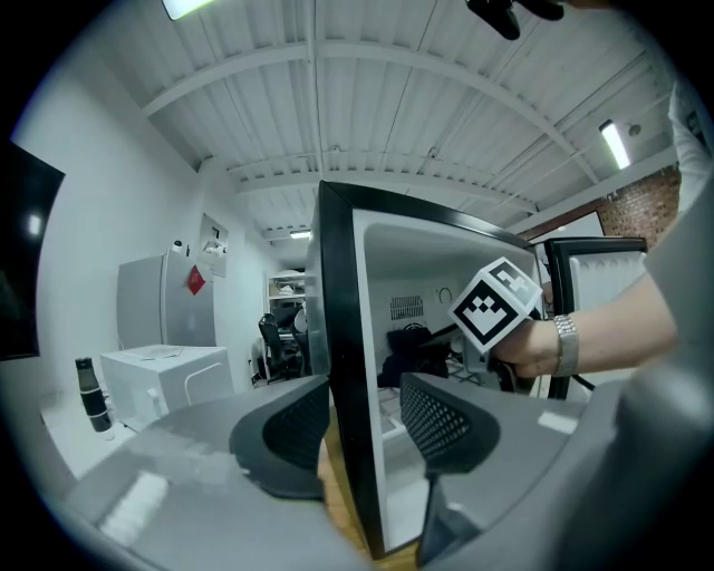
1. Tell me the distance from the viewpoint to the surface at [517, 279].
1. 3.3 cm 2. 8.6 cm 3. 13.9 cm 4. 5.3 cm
3
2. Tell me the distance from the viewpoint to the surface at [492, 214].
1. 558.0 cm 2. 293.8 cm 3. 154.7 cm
2
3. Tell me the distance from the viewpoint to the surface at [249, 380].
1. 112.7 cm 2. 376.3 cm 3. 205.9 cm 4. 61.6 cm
3
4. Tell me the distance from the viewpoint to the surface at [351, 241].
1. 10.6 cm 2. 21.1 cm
1
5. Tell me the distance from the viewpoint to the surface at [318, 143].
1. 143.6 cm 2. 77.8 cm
1
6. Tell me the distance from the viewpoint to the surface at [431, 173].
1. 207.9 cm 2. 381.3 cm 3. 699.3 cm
1
